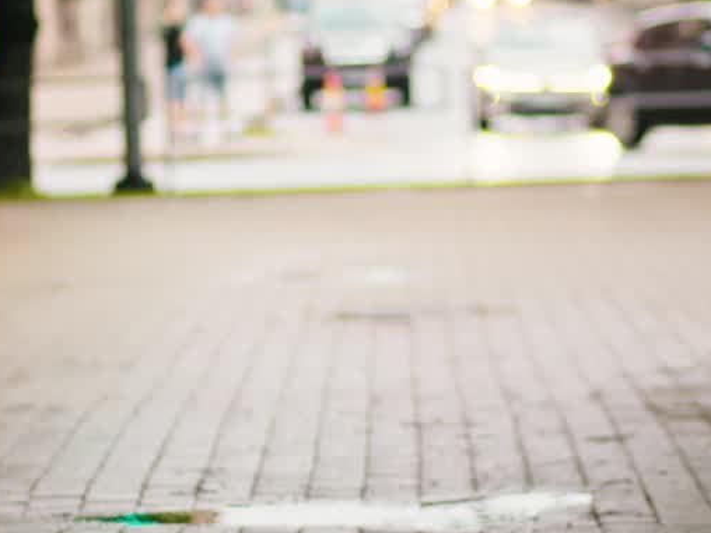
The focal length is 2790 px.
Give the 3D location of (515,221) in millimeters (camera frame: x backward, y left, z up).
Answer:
(-20253, -1163, 325)

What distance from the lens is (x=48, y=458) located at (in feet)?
31.5

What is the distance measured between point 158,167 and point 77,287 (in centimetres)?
1293

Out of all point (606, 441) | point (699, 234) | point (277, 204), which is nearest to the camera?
point (606, 441)

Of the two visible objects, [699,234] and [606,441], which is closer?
[606,441]

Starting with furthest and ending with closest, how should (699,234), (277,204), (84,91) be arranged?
(84,91), (277,204), (699,234)

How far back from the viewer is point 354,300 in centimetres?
1488

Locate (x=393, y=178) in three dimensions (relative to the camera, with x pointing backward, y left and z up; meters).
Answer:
(-26.78, -0.37, 0.85)

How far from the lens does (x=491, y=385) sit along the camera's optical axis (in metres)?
11.3

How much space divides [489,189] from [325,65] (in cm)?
1655

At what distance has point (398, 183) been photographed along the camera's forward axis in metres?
24.9

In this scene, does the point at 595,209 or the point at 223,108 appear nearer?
the point at 595,209

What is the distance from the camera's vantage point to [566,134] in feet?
115

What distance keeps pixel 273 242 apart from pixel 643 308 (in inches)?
203

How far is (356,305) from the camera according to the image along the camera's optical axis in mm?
14596

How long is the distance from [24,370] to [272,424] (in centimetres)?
216

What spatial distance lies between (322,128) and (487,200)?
47.3 feet

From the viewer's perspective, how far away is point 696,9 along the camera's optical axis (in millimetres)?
31542

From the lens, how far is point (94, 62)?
7405 centimetres

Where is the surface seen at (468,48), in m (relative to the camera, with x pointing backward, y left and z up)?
(-64.91, -2.62, 5.08)

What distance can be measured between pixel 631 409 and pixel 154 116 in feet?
108

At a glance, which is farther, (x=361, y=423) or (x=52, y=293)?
(x=52, y=293)

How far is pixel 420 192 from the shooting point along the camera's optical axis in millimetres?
23936
